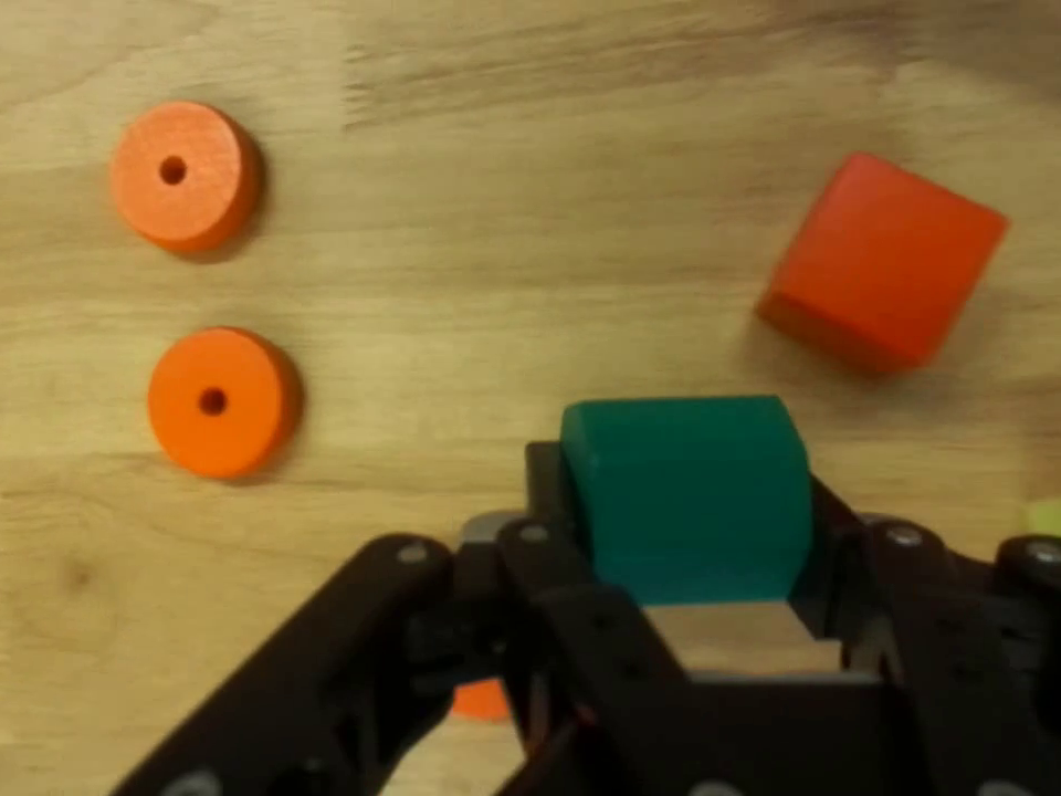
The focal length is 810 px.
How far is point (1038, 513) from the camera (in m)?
0.170
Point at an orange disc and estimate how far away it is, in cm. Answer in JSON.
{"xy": [184, 173], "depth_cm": 20.4}
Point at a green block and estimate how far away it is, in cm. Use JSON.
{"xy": [690, 473], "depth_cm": 14.0}
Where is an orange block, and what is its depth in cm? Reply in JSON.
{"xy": [876, 274], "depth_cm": 15.5}
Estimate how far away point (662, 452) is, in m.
0.142
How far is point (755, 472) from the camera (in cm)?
13.8
